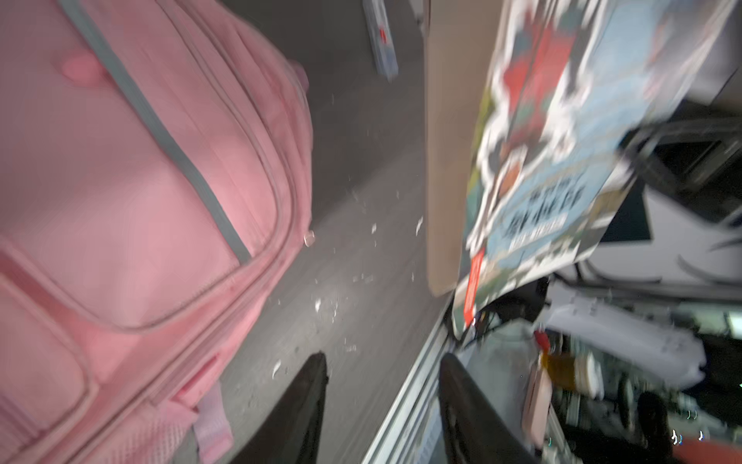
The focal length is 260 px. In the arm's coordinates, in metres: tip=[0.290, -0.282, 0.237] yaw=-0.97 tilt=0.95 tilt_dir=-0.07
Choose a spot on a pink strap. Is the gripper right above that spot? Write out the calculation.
Pink strap: pixel (212, 429)
Going straight down, the gripper lands at: (240, 322)
Error right in the picture ≈ -0.001 m
Error up in the picture ≈ -0.092 m
Picture right, in the arm's axes = (cos(yaw), sin(yaw)) = (cos(-0.97), sin(-0.97)) = (0.565, -0.825)
Picture up, in the arm's axes = (-sin(yaw), cos(yaw)) = (0.825, 0.565)
Move = error right · picture right + error up · picture up = -0.001 · (0.565, -0.825) + (-0.092) · (0.825, 0.565) = (-0.076, -0.051) m
New position = tip + move = (0.290, -0.282) + (-0.076, -0.051) = (0.214, -0.333) m
Distance to move = √((-0.076)² + (-0.051)²) = 0.092 m
Lined up (within 0.02 m)? 0.092 ≥ 0.02, so no
